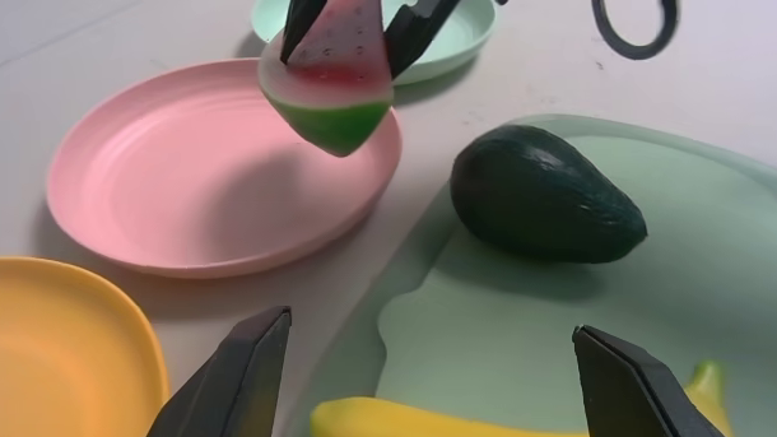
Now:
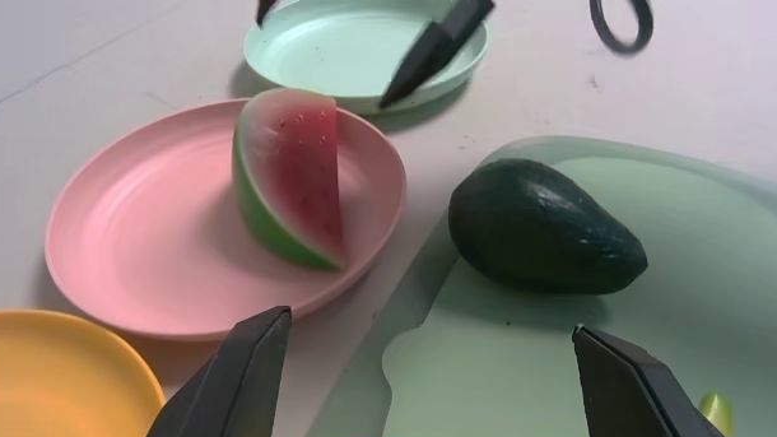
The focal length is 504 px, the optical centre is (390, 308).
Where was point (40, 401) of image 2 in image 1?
[32, 343]
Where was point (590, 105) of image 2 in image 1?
[596, 87]
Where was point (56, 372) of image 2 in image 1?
[50, 315]
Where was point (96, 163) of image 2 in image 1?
[97, 114]
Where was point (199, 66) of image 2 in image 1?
[205, 29]
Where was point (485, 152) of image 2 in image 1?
[488, 127]
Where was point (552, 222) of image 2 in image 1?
[555, 187]
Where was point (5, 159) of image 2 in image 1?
[3, 108]
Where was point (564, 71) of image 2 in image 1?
[572, 54]
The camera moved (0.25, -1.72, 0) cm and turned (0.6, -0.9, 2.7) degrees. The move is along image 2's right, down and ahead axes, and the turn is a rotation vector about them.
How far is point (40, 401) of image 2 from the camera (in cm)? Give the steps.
Match in image 1: (32, 343)
Lens distortion: small
Without the rotation = (32, 343) rotated by (-0.6, 0.9, -2.7) degrees = (46, 364)
Shift in y = 364 - 401 = -37 px
Pixels from centre = 364 - 308 = 56 px
Depth = (focal length · move down - pixels from centre · move ahead) / shift = (504 · (-1.72) - 56 · 0) / (-37) = (-866.88 - 0) / (-37) = -866.88 / (-37) = 23.4 cm
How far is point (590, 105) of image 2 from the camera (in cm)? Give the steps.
Match in image 1: (596, 87)
Lens distortion: small
Without the rotation = (596, 87) rotated by (-0.6, 0.9, -2.7) degrees = (594, 82)
Shift in y = 82 - 105 = -23 px
Pixels from centre = 82 - 308 = -226 px
Depth = (focal length · move down - pixels from centre · move ahead) / shift = (504 · (-1.72) - (-226) · 0) / (-23) = (-866.88 - 0) / (-23) = -866.88 / (-23) = 37.7 cm
